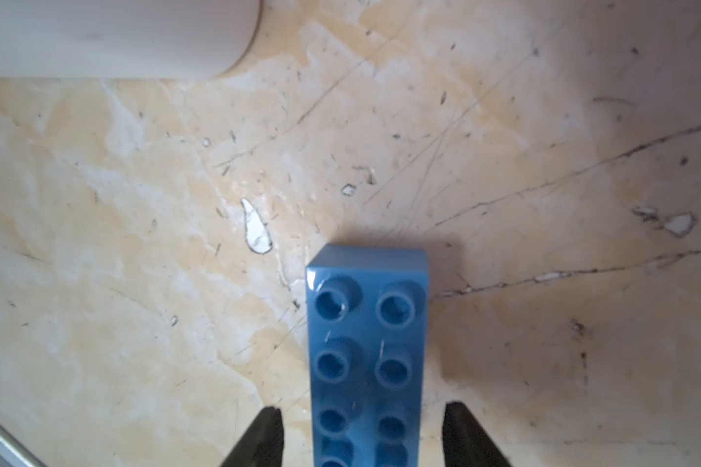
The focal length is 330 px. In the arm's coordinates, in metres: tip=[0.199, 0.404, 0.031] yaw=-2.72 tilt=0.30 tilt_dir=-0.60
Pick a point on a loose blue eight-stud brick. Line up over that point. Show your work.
Loose blue eight-stud brick: at (366, 365)
Spot straight below the gripper: (359, 436)
Error right in the image ≈ 0.002 m
Error up in the image ≈ 0.021 m
Image right, in the arm's axes = (cos(yaw), sin(yaw)) = (cos(-2.72), sin(-2.72)) = (-0.912, -0.409)
Image up, in the arm's axes = (-sin(yaw), cos(yaw)) = (0.409, -0.912)
Move = error right × image right + error up × image up = 0.002 × (-0.912, -0.409) + 0.021 × (0.409, -0.912) = (0.007, -0.020) m
Target = tip + move = (0.199, 0.404) + (0.007, -0.020) = (0.206, 0.384) m
Length of the move = √(0.007² + (-0.020)²) = 0.021 m
Lined up before the move (within 0.02 m)? 0.021 ≥ 0.02, so no
